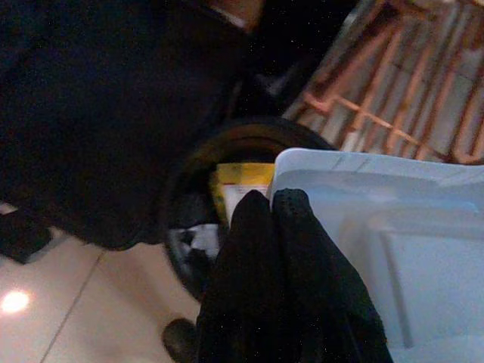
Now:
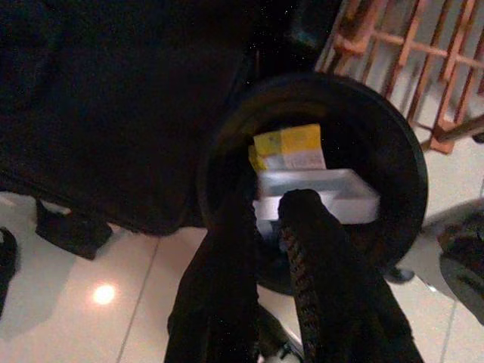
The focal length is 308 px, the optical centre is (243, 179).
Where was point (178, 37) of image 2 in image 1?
[164, 61]
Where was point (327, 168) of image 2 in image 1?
hidden
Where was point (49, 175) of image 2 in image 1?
[3, 172]
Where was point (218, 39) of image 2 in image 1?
[201, 71]
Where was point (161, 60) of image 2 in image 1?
[144, 79]
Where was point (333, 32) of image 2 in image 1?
[304, 88]
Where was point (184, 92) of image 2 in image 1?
[161, 113]
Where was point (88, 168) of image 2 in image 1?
[48, 170]
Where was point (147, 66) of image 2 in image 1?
[129, 82]
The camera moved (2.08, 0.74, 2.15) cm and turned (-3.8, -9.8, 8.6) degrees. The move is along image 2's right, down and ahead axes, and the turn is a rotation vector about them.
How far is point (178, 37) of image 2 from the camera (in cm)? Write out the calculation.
In image 1: (164, 61)
Lens distortion: small
With the camera's turn undone = (164, 61) rotated by (3.8, 9.8, -8.6) degrees = (199, 51)
Disparity in x = 199 - 178 = 21 px
Pixels from centre = 199 - 243 = -44 px
Depth = (focal length × move right - pixels from centre × move ahead) / disparity = (308 × 2.08 - (-44) × 2.15) / 21 = (640.64 - (-94.6)) / 21 = 735.24 / 21 = 35.0 cm
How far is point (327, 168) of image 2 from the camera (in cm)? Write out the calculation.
In image 1: hidden, so can't triangulate
Estimated depth ≈ 47.6 cm
